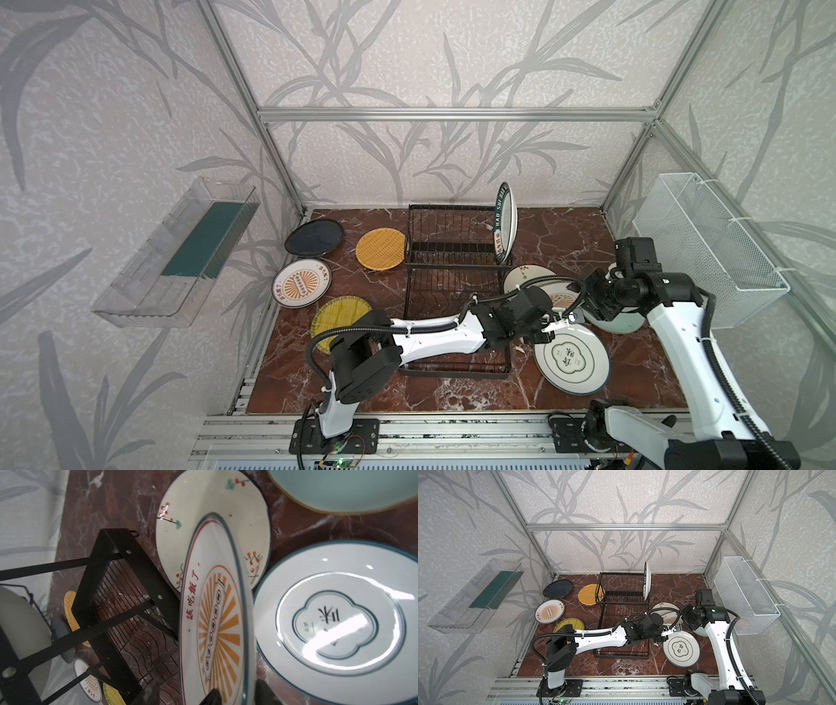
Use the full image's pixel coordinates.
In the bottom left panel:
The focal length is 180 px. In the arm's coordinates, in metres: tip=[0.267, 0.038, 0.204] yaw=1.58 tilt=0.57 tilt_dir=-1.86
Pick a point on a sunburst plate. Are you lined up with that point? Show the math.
Sunburst plate: pixel (219, 623)
Where the gripper would land: (275, 589)
Gap right in the image ≈ -0.018 m
Gap up in the image ≈ 0.008 m, ignoring height (the point only appears below the landing spot because of the viewpoint)
Image right, in the arm's axes = (cos(yaw), sin(yaw)) = (cos(1.58), sin(1.58)) = (-0.009, 1.000)
Image up, in the arm's axes = (-sin(yaw), cos(yaw)) = (-1.000, -0.009)
Move = gap right × image right + gap up × image up = -0.018 × (-0.009, 1.000) + 0.008 × (-1.000, -0.009) = (-0.008, -0.018) m
Target = tip + move = (0.267, 0.038) + (-0.008, -0.018) = (0.259, 0.020) m
Length of the move = √((-0.008)² + (-0.018)²) = 0.01970 m
Lined up (within 0.02 m)? 0.01970 < 0.02, so yes
